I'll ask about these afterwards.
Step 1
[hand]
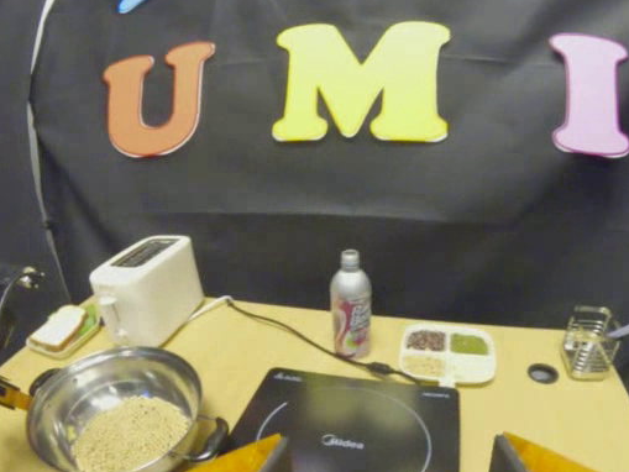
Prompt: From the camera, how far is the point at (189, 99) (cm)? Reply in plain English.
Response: Maybe 82.0 cm.

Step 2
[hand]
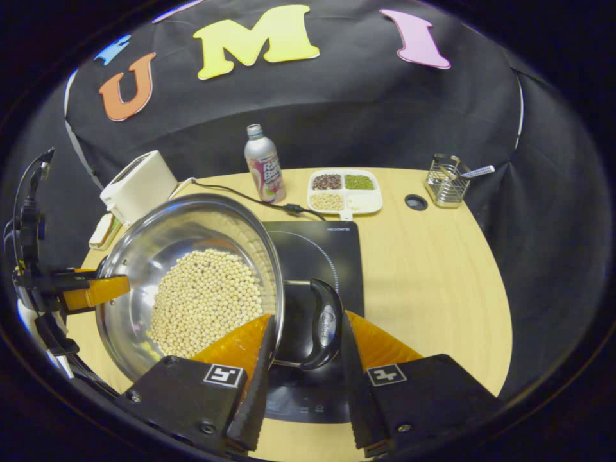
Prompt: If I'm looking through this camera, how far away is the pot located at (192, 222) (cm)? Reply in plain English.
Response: About 21.9 cm.

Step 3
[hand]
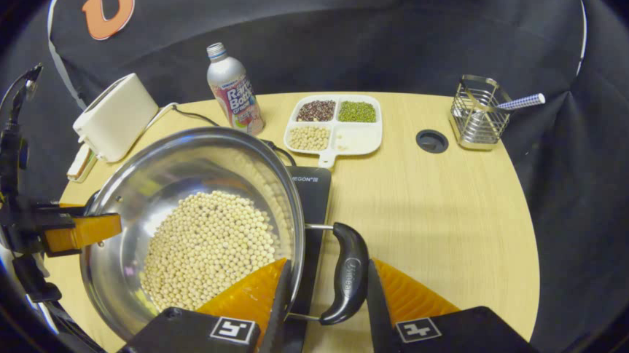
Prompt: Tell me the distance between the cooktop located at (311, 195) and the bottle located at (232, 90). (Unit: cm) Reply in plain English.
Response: 22.4 cm or so.

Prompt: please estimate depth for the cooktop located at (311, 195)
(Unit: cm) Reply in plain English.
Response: Estimated at 25.3 cm.

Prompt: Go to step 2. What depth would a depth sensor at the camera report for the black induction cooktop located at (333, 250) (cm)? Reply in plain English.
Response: Estimated at 29.0 cm.

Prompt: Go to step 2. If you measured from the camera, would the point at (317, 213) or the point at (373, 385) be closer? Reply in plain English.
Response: The point at (373, 385) is closer.

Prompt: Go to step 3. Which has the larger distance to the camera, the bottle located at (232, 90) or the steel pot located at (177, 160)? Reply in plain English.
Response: The bottle sits farther back.

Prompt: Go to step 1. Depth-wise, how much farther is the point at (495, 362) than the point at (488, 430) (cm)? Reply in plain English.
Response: The point at (495, 362) is 12.4 cm farther back.

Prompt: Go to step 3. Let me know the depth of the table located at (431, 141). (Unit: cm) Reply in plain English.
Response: About 32.4 cm.

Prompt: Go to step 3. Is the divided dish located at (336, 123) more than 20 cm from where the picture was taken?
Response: yes

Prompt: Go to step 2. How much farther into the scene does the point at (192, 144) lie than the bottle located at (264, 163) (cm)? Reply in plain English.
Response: Approximately 17.5 cm.

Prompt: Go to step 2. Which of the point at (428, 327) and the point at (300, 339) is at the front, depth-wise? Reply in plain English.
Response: Should be the point at (300, 339).

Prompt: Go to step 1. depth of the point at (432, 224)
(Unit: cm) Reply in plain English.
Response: Looks like 75.1 cm.

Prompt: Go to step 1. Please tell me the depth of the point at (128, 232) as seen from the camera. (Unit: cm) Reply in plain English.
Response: The depth is 96.9 cm.

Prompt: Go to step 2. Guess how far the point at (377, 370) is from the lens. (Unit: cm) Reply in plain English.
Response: Close to 6.2 cm.

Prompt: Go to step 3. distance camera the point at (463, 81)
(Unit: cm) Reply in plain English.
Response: It's roughly 25.8 cm from the lens.

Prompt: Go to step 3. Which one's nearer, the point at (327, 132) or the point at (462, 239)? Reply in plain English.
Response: Should be the point at (462, 239).

